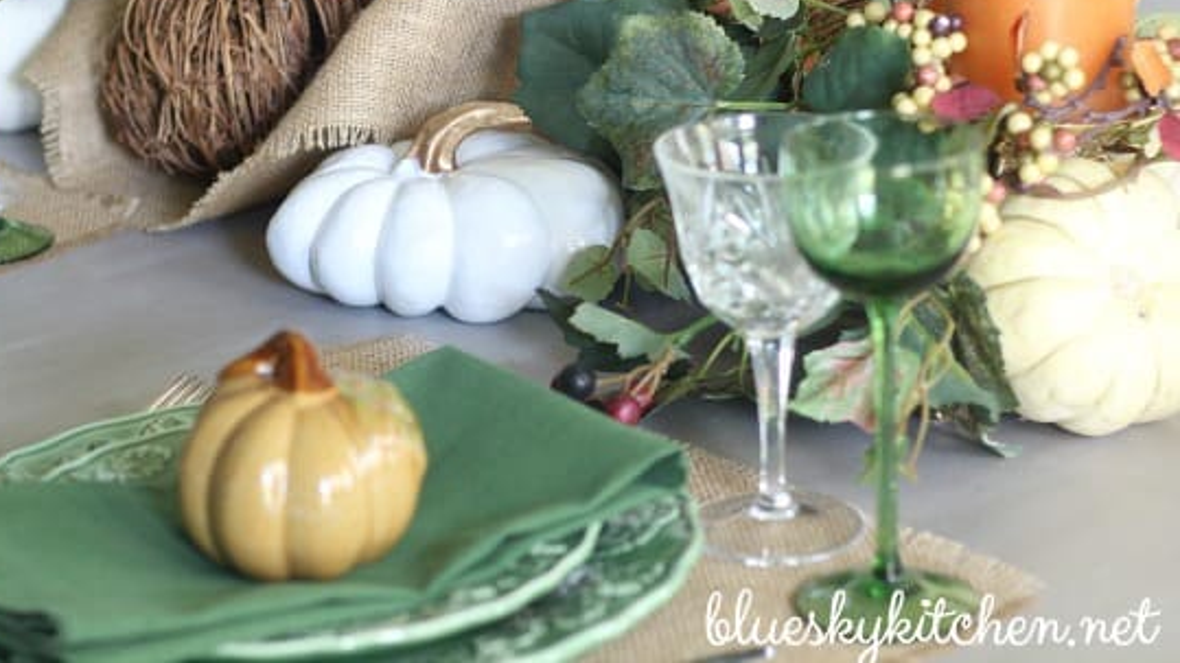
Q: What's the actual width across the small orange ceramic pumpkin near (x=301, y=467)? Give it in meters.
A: 0.081 m.
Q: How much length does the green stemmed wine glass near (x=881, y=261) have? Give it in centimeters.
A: 16.8 cm.
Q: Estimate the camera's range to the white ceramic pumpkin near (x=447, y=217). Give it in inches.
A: 52.2 in.
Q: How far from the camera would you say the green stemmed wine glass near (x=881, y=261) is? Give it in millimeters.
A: 1020 mm.
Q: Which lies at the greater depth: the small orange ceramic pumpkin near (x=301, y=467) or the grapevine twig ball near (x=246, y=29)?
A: The grapevine twig ball.
